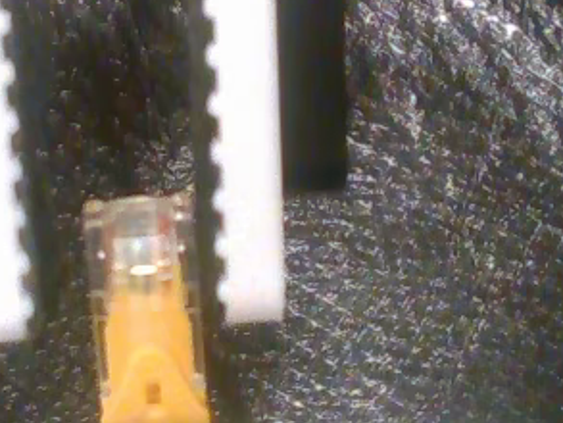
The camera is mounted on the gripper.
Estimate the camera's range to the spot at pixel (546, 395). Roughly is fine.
From the viewpoint of this photo, the spot at pixel (546, 395) is 42 centimeters away.
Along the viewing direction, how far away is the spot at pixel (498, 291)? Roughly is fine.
The estimated depth of the spot at pixel (498, 291) from the camera is 42 centimeters.
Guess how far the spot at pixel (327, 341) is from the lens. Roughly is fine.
From the lens, the spot at pixel (327, 341) is about 41 centimeters away.
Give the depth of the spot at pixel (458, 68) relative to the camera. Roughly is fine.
The distance between the lens and the spot at pixel (458, 68) is 42 centimeters.
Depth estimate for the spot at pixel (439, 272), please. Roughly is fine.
The camera depth at the spot at pixel (439, 272) is 42 centimeters.
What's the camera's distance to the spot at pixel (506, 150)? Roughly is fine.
In this image, the depth of the spot at pixel (506, 150) is roughly 42 centimeters.
